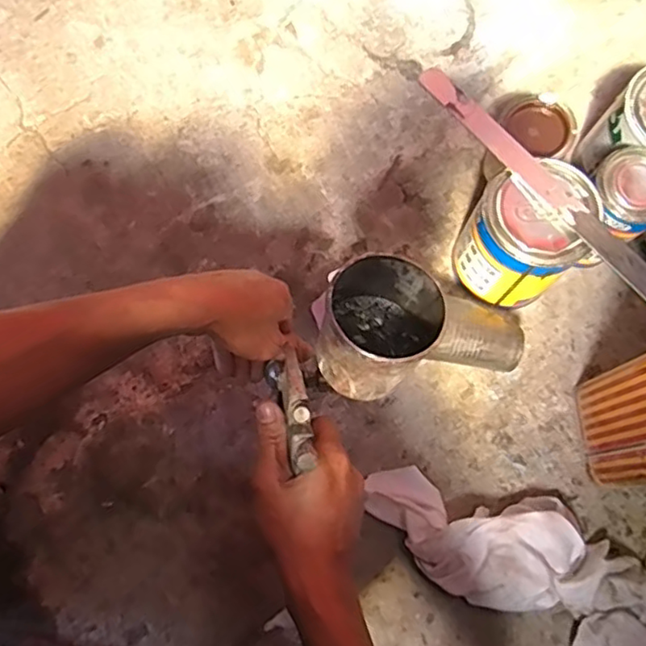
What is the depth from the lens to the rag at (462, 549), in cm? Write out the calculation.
Edges: (363, 504), (586, 552)
Real size across the line of sight ≈ 21.2 cm
Size in pixels = sqrt((586 - 363)^2 + (552 - 504)^2) = 228 px
Focal length ≈ 610 px
Distance from the camera = focal length * real size / size in pixels = 610 * 21.2 / 228 = 56.7 cm
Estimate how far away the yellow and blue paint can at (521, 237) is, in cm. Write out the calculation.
Edges: (569, 164), (489, 304)
Real size across the line of sight ≈ 16.0 cm
Size in pixels = sqrt((569 - 489)^2 + (304 - 164)^2) = 161 px
Distance from the camera = focal length * real size / size in pixels = 610 * 16.0 / 161 = 60.6 cm
